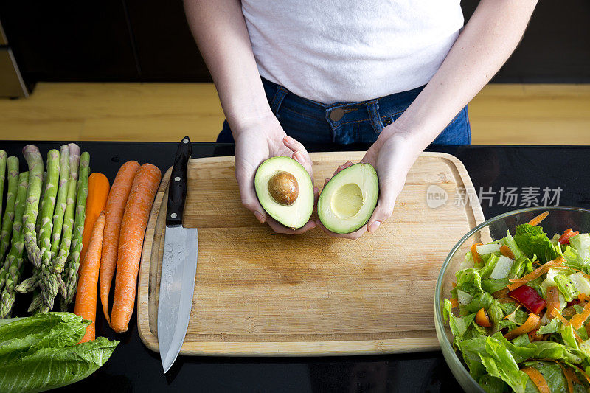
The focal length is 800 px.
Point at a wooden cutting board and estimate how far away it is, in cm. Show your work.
Position in the image: (309, 270)
Edge pixels: (141, 284), (483, 220)
Size in pixels = sqrt((483 - 141)^2 + (284 - 220)^2) = 348 px
Real size ≈ 43.7 cm
Depth = focal length * real size / size in pixels = 800 * 43.7 / 348 = 100.5 cm
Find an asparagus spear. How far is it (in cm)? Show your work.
Position in the image: (63, 225)
Edge pixels: (49, 308), (74, 144)
Size in pixels = sqrt((74 - 49)^2 + (308 - 144)^2) = 166 px
Real size ≈ 21.7 cm
Depth = focal length * real size / size in pixels = 800 * 21.7 / 166 = 104.6 cm
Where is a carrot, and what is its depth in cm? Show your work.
Position in the image: (133, 243)
Edge pixels: (116, 332), (147, 164)
Size in pixels = sqrt((147 - 116)^2 + (332 - 164)^2) = 171 px
Real size ≈ 22.0 cm
Depth = focal length * real size / size in pixels = 800 * 22.0 / 171 = 102.9 cm
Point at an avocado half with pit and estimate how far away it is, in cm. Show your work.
Position in the image: (285, 191)
Edge pixels: (269, 158), (302, 225)
Size in pixels = sqrt((302 - 269)^2 + (225 - 158)^2) = 75 px
Real size ≈ 9.4 cm
Depth = focal length * real size / size in pixels = 800 * 9.4 / 75 = 100.3 cm
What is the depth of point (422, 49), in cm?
107.5
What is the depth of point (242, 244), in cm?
103.7
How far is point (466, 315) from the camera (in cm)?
88.3
